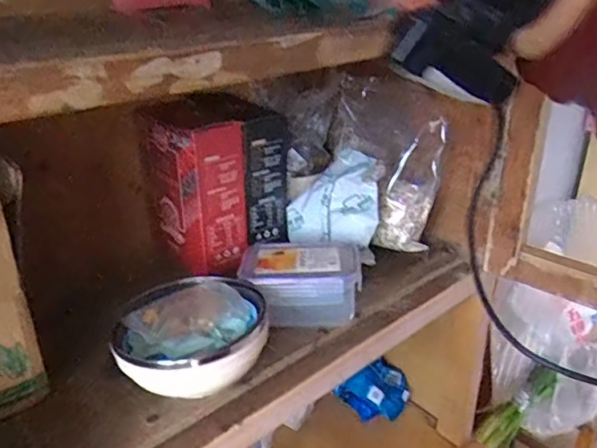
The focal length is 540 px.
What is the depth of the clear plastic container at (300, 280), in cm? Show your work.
Opposite edges: (236, 275), (362, 275)
Physical size ≈ 13.9 cm
Apparent size = 362 - 236 = 126 px
Distance from the camera = focal length · physical size / apparent size = 540 · 13.9 / 126 = 59.6 cm
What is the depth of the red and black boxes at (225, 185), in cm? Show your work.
Opposite edges: (217, 122), (217, 274)
Physical size ≈ 20.4 cm
Apparent size = 274 - 122 = 152 px
Distance from the camera = focal length · physical size / apparent size = 540 · 20.4 / 152 = 72.5 cm
